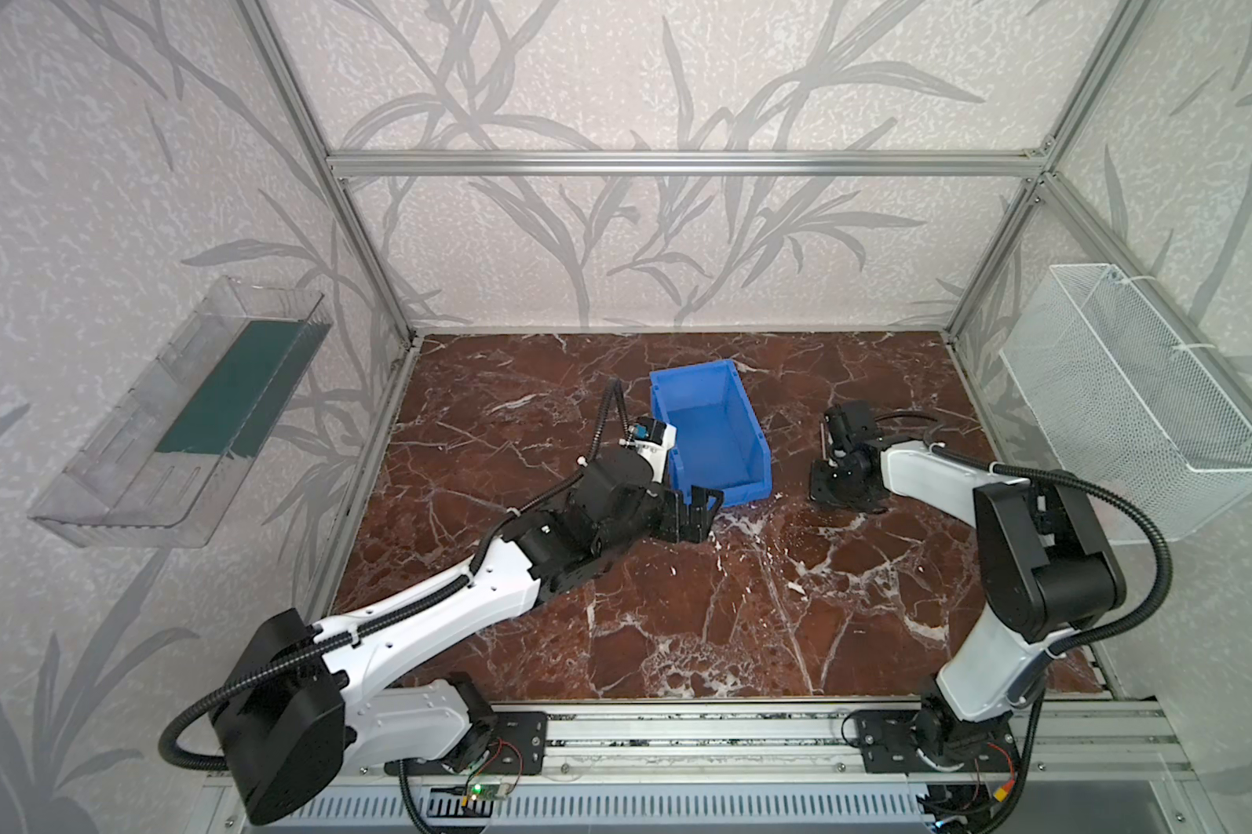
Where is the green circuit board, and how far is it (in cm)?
(490, 791), 71.3 cm
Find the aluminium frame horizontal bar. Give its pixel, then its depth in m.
(992, 163), 0.956 m
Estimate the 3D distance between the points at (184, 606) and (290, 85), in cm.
72.4
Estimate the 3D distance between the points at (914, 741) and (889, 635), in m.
0.139
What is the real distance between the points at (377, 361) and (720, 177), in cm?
77.1
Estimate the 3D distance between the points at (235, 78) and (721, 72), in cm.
67.8
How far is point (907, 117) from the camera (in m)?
0.932
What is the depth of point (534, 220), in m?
1.073
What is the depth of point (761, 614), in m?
0.865
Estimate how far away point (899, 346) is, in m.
1.216
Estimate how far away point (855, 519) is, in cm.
96.1
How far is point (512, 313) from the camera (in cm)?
124.7
